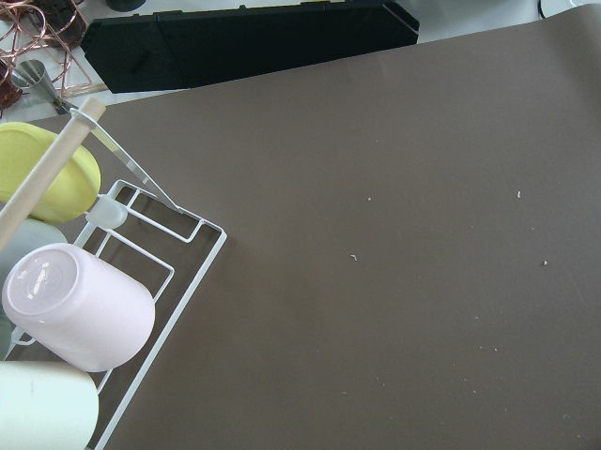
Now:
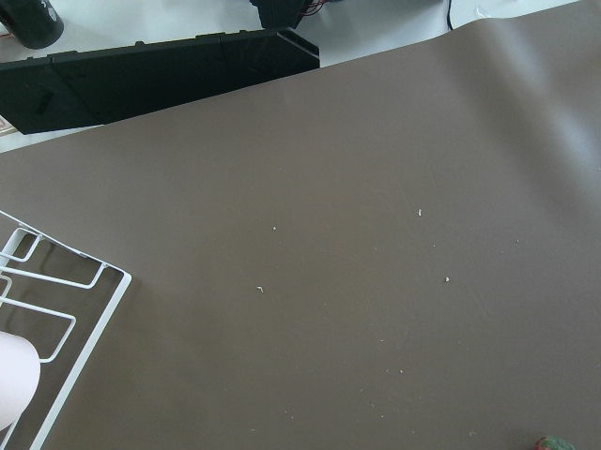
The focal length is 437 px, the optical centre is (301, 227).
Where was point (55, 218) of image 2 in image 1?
[153, 174]
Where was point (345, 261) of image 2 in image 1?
[440, 236]
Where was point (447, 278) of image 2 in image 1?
[545, 262]
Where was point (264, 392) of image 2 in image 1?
[356, 357]
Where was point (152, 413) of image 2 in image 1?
[245, 368]
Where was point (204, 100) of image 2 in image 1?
[300, 69]
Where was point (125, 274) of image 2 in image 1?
[222, 232]
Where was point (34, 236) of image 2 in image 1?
[132, 190]
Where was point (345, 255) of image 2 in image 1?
[440, 231]
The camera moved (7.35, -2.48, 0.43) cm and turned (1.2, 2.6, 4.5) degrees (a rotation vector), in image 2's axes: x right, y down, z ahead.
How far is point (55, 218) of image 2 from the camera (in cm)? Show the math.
In image 1: (153, 174)
Lens distortion: small
With the camera's turn undone = (153, 174) rotated by (-1.2, -2.6, -4.5) degrees = (127, 195)
Disparity in x = 127 - 55 = 72 px
Pixels from centre = 127 - 301 = -174 px
Depth = (focal length * move right - pixels from centre * move ahead) / disparity = (437 * 7.35 - (-174) * 0.43) / 72 = (3211.95 - (-74.82)) / 72 = 3286.77 / 72 = 45.6 cm
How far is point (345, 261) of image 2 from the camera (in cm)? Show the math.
In image 1: (440, 236)
Lens distortion: small
With the camera's turn undone = (440, 236) rotated by (-1.2, -2.6, -4.5) degrees = (419, 235)
Disparity in x = 419 - 345 = 74 px
Pixels from centre = 419 - 301 = 118 px
Depth = (focal length * move right - pixels from centre * move ahead) / disparity = (437 * 7.35 - 118 * 0.43) / 74 = (3211.95 - 50.74) / 74 = 3161.21 / 74 = 42.7 cm
